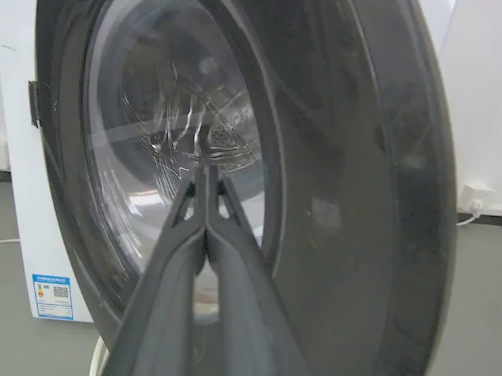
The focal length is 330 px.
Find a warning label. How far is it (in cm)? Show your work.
Pixel: (50, 286)
Edge pixels: (36, 298), (70, 296)
Size in pixels = sqrt((70 - 36)^2 + (298 - 296)^2) = 34 px
Actual size: about 6.7 cm
Depth = focal length * actual size / size in pixels = 330 * 6.7 / 34 = 65.0 cm
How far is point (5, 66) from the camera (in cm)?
44.6
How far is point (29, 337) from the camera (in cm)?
63.4
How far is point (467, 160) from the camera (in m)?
1.10
